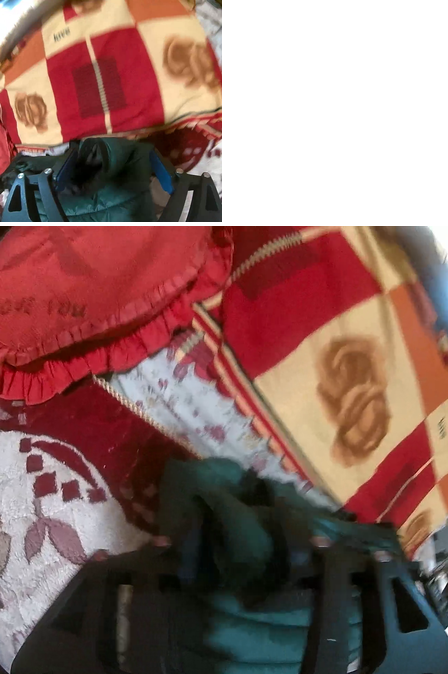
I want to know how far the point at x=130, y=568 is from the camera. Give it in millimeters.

Depth: 64 millimeters.

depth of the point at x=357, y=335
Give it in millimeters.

Looks like 235 millimeters.

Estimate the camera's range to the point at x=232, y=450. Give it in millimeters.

It's 295 millimeters away.

